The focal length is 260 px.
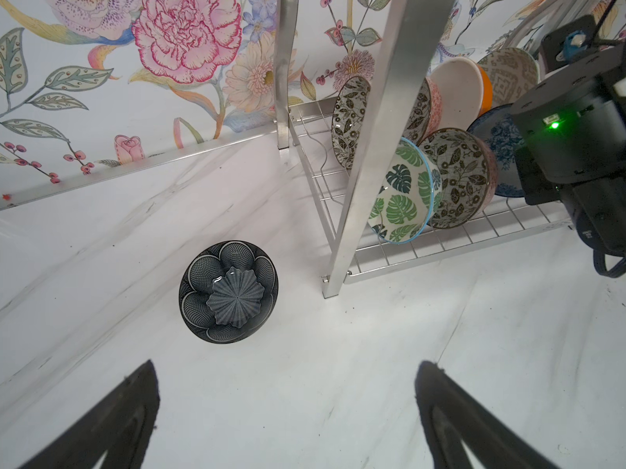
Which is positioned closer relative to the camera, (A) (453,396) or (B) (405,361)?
(A) (453,396)

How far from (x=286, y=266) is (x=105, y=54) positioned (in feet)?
1.224

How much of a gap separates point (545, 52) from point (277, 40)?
24.8 centimetres

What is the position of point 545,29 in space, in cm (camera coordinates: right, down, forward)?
(50.8, -42.6, 62.5)

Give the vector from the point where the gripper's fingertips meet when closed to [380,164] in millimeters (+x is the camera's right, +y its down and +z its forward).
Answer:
(47, -86, 59)

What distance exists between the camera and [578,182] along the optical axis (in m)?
0.198

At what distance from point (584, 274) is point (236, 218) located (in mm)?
491

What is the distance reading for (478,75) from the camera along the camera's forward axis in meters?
0.359

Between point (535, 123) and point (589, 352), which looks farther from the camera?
point (589, 352)

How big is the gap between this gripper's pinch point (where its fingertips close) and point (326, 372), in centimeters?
24.5

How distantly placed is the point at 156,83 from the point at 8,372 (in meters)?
0.412

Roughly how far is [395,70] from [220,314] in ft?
0.986

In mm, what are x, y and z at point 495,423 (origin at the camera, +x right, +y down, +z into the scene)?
(46, 45, 72)

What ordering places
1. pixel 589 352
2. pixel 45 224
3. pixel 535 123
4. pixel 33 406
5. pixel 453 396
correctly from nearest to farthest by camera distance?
pixel 453 396 → pixel 535 123 → pixel 33 406 → pixel 589 352 → pixel 45 224

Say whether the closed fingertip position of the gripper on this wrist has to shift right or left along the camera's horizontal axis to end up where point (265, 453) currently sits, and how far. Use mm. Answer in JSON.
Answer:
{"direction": "left", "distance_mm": 42}

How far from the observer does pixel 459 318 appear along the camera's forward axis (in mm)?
357

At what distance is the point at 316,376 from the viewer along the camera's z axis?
314mm

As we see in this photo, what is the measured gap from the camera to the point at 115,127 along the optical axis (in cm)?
40.6

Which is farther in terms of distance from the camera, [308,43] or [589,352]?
[308,43]

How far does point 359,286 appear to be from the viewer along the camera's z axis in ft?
1.200

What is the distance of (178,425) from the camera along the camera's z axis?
11.09 inches

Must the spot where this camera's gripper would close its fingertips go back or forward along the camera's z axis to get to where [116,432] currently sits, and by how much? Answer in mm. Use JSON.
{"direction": "back", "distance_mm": 27}

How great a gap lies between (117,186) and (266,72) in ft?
1.029

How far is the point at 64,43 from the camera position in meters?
0.306

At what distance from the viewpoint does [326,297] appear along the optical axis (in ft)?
1.151

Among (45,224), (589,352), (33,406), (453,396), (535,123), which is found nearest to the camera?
(453,396)

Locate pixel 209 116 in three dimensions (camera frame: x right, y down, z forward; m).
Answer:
(-0.191, -0.203, 0.460)
